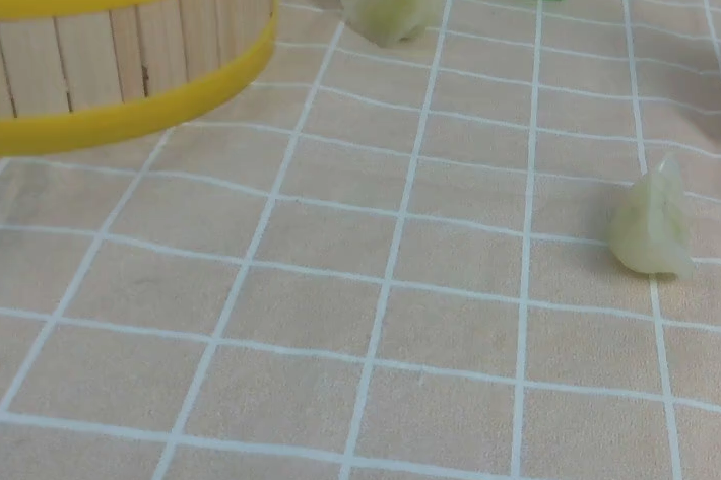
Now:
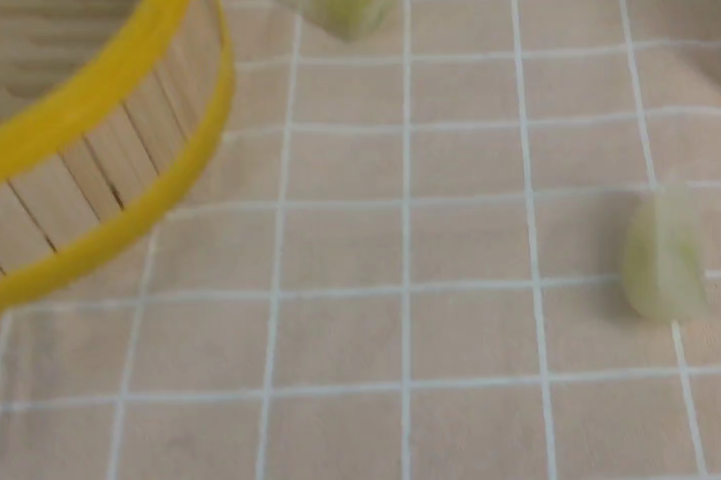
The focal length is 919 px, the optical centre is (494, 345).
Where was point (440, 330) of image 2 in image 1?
[428, 248]
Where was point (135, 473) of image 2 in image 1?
[96, 295]
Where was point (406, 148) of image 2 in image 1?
[421, 122]
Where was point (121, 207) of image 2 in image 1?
[145, 95]
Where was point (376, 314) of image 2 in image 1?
[368, 226]
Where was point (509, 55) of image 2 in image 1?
[527, 83]
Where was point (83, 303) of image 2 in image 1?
[83, 165]
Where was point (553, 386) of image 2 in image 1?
[531, 309]
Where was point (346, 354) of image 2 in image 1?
[333, 248]
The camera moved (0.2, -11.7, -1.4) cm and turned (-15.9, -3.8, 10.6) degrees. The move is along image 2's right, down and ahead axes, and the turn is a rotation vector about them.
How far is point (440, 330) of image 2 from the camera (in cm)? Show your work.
In image 1: (428, 248)
Lens distortion: small
With the camera's turn undone = (428, 248) rotated by (15.9, 3.8, -10.6) degrees = (444, -13)
Shift in y = -13 - 330 = -343 px
Pixels from centre = -13 - 345 = -358 px
Depth = (focal length * move down - pixels from centre * move ahead) / shift = (919 * (-11.7) - (-358) * (-1.4)) / (-343) = (-10752.3 - 501.2) / (-343) = -11253.5 / (-343) = 32.8 cm
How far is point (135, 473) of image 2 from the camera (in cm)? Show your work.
In image 1: (96, 295)
Lens distortion: small
With the camera's turn undone = (96, 295) rotated by (15.9, 3.8, -10.6) degrees = (125, 107)
Shift in y = 107 - 473 = -366 px
Pixels from centre = 107 - 345 = -238 px
Depth = (focal length * move down - pixels from centre * move ahead) / shift = (919 * (-11.7) - (-238) * (-1.4)) / (-366) = (-10752.3 - 333.2) / (-366) = -11085.5 / (-366) = 30.3 cm
